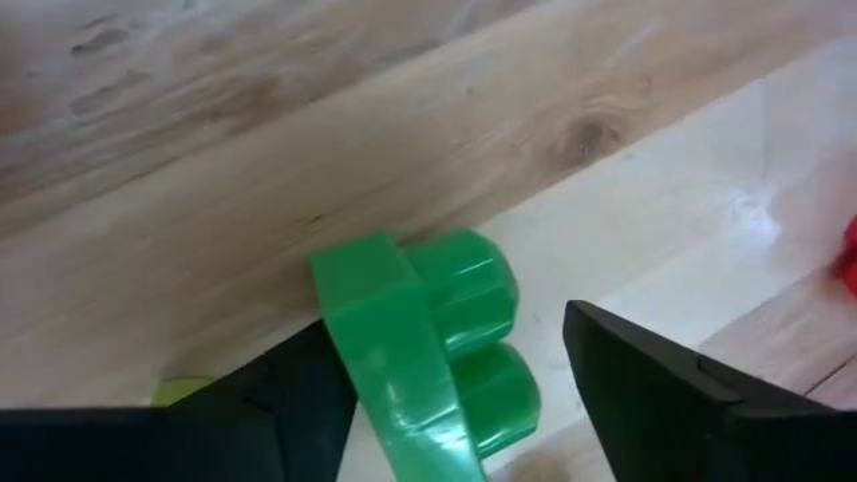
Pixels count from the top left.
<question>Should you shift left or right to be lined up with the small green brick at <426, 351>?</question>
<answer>Looks like left.</answer>
